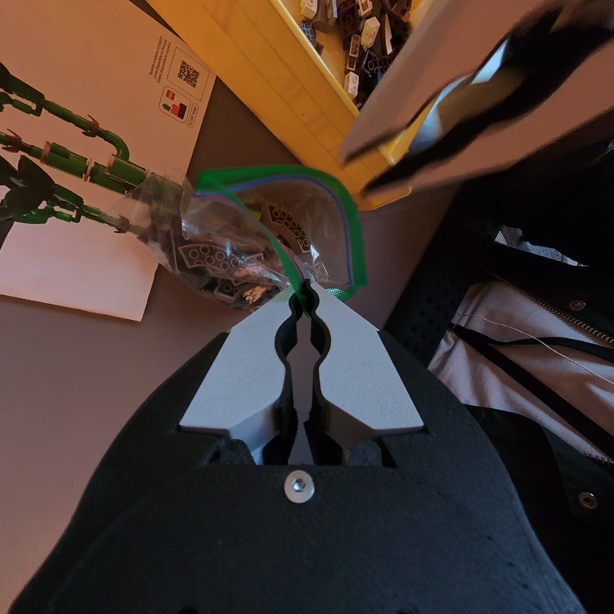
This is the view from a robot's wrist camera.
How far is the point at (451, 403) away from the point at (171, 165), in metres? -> 0.222 metres
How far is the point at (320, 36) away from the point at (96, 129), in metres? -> 0.192 metres
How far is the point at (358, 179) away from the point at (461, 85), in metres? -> 0.077 metres
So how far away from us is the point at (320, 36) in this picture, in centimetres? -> 21.6 centimetres
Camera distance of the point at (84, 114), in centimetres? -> 16.1 centimetres
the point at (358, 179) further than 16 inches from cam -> Nope
